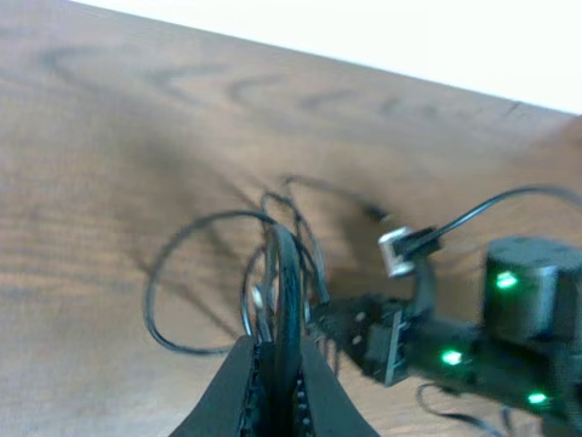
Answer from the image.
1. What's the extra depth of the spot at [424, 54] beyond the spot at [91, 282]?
Something like 30 centimetres.
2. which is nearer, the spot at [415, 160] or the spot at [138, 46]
The closer one is the spot at [138, 46].
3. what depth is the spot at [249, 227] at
The spot at [249, 227] sits about 43 centimetres away.
